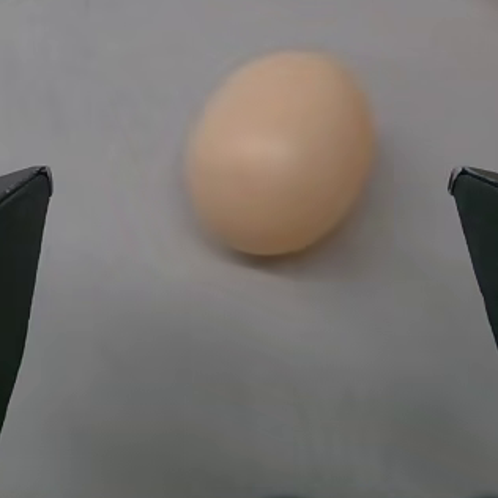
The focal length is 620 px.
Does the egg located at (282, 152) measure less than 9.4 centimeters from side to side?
Yes
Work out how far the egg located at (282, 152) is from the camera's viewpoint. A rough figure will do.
5 inches
